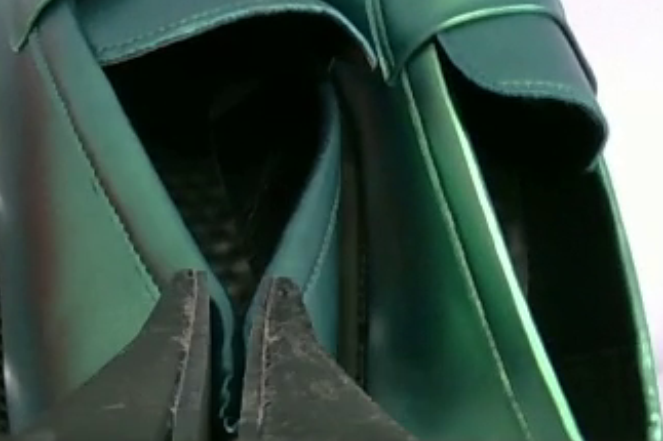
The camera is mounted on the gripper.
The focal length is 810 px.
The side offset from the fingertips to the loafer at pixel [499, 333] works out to 6.4 cm right.
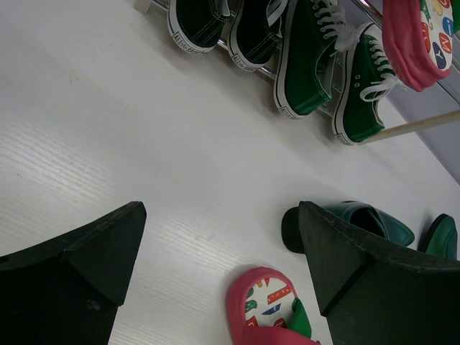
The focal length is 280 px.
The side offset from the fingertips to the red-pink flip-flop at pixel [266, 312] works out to 5.0 cm right.
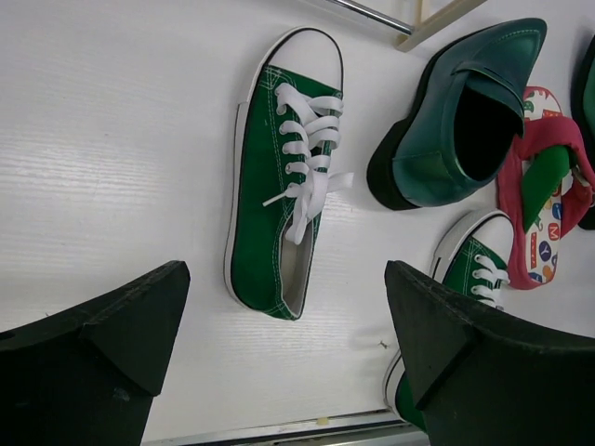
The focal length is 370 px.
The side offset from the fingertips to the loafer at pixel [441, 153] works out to 12.7 cm right.
